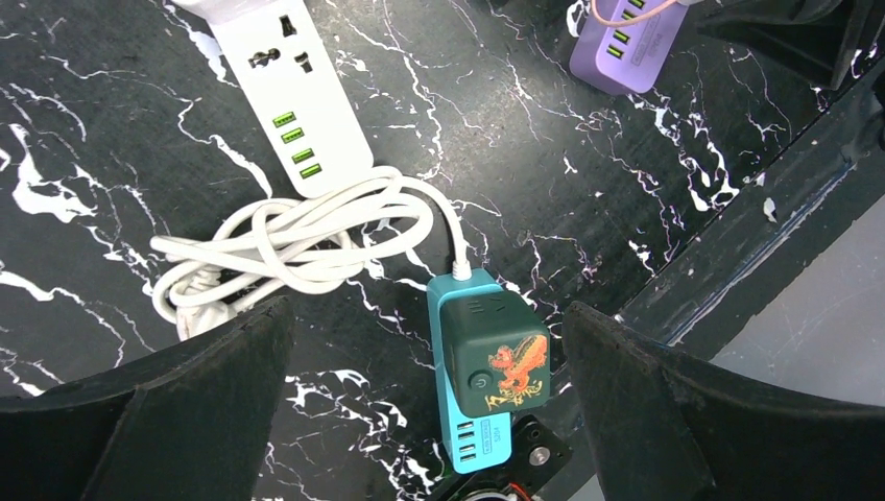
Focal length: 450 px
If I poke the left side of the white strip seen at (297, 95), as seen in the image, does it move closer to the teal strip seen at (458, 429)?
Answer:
yes
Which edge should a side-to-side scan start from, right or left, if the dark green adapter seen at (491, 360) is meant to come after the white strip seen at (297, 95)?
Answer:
left
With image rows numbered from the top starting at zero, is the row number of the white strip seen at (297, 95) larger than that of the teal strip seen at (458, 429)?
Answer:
no
